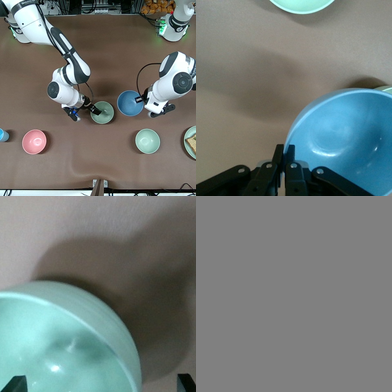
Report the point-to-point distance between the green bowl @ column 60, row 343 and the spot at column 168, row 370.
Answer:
9.1 cm
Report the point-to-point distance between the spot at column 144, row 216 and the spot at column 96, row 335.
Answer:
7.6 cm
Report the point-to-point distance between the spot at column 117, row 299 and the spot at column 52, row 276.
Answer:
5.4 cm
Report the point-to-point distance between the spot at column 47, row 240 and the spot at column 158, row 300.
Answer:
9.0 cm
